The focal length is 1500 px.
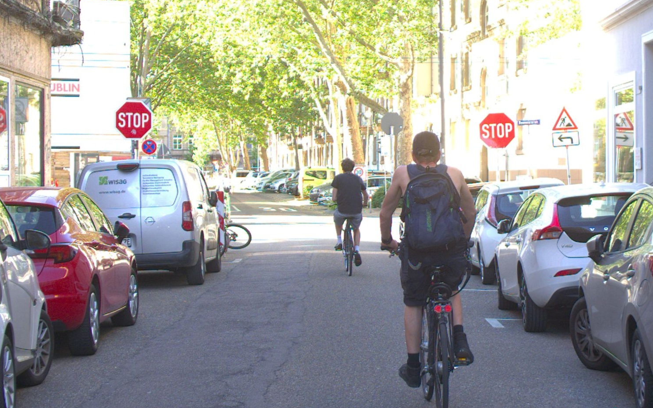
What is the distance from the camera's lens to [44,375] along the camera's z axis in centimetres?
1090

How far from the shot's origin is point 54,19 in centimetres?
2947

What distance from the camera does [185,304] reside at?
17921 mm

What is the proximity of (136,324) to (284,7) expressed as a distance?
4273cm

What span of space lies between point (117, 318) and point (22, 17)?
1560cm

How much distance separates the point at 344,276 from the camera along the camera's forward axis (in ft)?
72.6

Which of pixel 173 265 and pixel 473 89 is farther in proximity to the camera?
pixel 473 89

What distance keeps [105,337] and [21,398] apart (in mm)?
3594

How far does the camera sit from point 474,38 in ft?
237

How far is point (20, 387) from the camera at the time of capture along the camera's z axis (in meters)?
9.32

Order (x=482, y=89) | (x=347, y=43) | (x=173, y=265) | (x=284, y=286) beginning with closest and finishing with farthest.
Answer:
(x=284, y=286)
(x=173, y=265)
(x=482, y=89)
(x=347, y=43)

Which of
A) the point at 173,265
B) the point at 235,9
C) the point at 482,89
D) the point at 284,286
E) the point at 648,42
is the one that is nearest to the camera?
the point at 284,286

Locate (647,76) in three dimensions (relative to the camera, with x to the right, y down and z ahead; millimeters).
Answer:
(6028, -2369, 28037)

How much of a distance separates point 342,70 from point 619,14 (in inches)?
1688

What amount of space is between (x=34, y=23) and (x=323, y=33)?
147 ft

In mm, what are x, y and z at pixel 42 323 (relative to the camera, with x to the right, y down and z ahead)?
(-1979, 830, 10516)

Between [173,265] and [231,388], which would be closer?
[231,388]

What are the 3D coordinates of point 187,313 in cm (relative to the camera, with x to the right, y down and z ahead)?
(-154, 120, 1664)

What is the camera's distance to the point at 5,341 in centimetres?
884

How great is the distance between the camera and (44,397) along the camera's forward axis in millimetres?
10420

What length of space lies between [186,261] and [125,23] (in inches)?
1733

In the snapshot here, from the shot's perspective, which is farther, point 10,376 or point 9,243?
point 9,243

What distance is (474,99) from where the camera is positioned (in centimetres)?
7223
